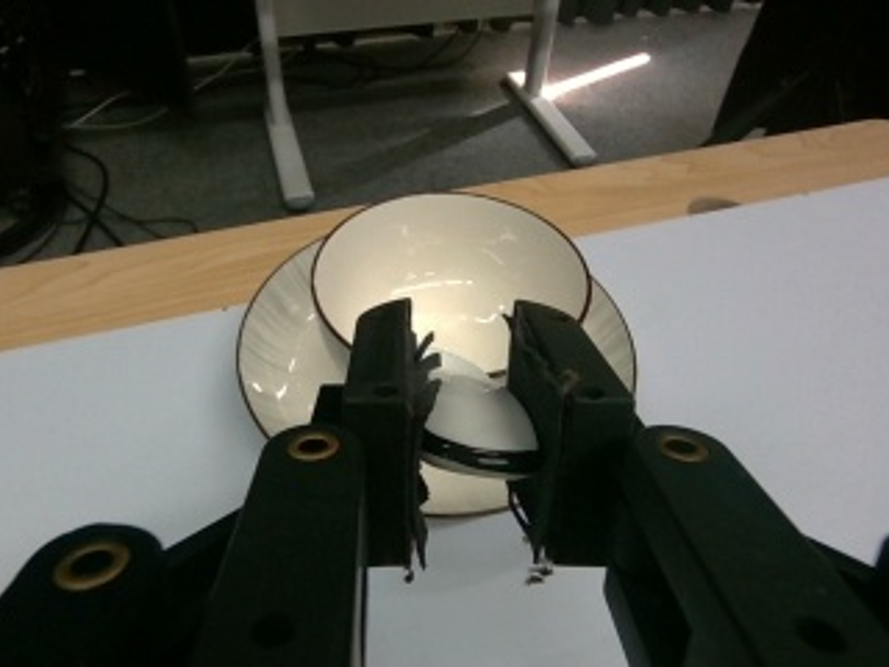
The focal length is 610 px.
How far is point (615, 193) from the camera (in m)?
0.450
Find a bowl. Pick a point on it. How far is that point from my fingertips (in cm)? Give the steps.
Where the fingertips would meet: pixel (457, 373), depth: about 11.4 cm
Bowl: pixel (457, 251), depth: about 29.4 cm
Forward = object depth - fingertip depth = 29.4 - 11.4 = 18.0 cm
Right of the fingertips: about 1.5 cm
Down from the fingertips: about -4.8 cm
Total distance = sqrt(forward^2 + right^2 + down^2) = sqrt(18.0^2 + 1.5^2 + (-4.8)^2) = 18.7 cm
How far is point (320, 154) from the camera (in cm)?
162.0
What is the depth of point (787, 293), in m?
0.351
